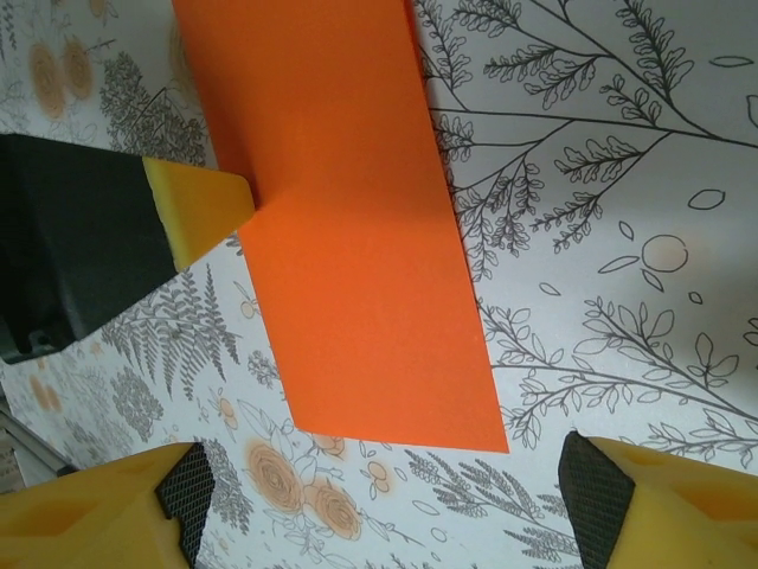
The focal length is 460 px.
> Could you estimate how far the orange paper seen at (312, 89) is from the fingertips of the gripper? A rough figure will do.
0.12m
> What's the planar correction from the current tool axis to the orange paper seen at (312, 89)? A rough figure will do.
left 0.02m; up 0.07m
